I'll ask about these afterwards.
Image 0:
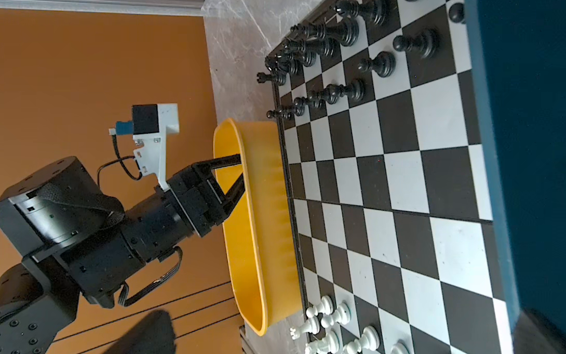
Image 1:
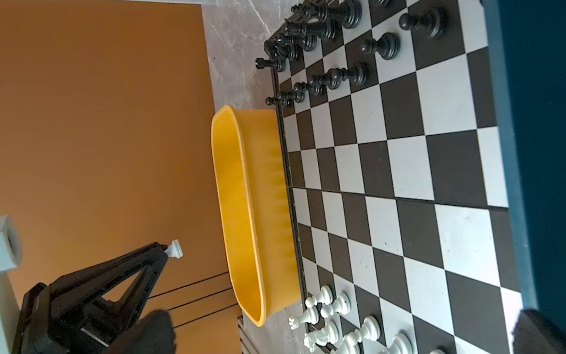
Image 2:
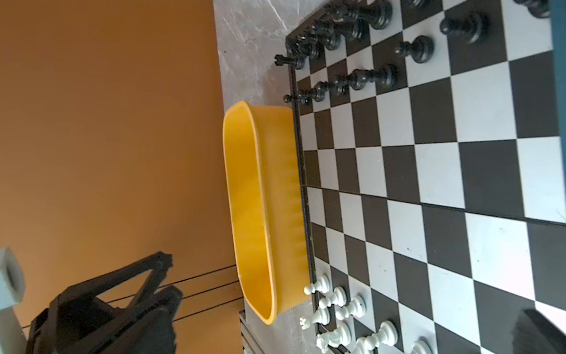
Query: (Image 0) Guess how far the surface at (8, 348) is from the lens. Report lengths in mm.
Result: 359 millimeters.
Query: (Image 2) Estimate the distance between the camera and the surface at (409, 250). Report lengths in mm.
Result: 239 millimeters.
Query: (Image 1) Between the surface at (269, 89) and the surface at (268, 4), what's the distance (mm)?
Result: 102 millimeters.
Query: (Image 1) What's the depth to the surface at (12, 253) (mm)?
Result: 286 millimeters.
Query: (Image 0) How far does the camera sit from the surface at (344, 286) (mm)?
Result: 320 millimeters.
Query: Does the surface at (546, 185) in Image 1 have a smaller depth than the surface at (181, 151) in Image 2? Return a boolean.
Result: True
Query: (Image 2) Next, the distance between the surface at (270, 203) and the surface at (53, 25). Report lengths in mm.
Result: 636 millimeters.
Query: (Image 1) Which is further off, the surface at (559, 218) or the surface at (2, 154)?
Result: The surface at (2, 154).
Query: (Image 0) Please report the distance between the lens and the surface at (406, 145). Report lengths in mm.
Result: 210 millimeters.
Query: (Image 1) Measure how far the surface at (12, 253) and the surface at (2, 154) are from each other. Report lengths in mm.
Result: 569 millimeters.
